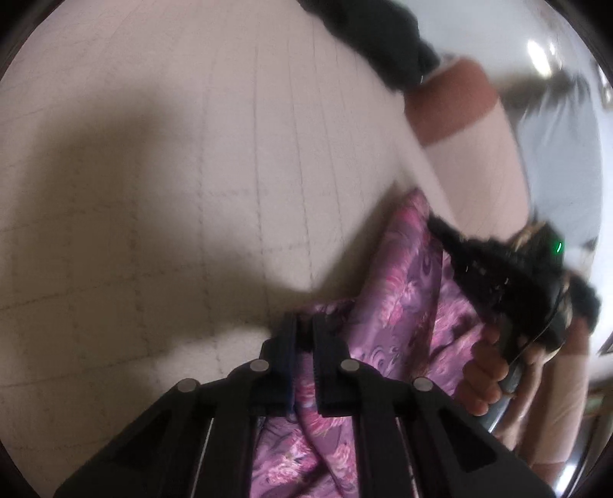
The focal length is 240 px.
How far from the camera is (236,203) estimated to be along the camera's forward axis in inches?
4.88

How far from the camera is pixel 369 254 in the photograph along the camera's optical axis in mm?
195

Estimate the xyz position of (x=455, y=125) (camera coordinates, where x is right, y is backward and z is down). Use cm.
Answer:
(26.1, -29.7, -22.6)

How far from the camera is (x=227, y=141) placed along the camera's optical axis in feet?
0.400

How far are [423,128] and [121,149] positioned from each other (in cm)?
42.0

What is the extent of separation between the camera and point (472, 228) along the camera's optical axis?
431 mm

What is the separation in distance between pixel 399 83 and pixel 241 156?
29.4cm

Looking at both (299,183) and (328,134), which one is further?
(328,134)

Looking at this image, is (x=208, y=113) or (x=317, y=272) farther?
(x=317, y=272)

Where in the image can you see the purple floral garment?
(398, 307)

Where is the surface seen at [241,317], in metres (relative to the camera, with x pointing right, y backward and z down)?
(-0.034, -0.118, 0.032)

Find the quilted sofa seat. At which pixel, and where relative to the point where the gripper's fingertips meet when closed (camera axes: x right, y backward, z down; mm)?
(192, 172), offset (-59, 22, -79)

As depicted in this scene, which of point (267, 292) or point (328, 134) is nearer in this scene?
point (267, 292)

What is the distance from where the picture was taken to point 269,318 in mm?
130

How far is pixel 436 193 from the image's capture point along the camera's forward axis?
35.8cm

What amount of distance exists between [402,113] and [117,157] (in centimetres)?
39.4

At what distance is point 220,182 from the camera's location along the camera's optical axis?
0.388ft

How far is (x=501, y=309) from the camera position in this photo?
16.6 centimetres

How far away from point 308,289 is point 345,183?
3.78 inches
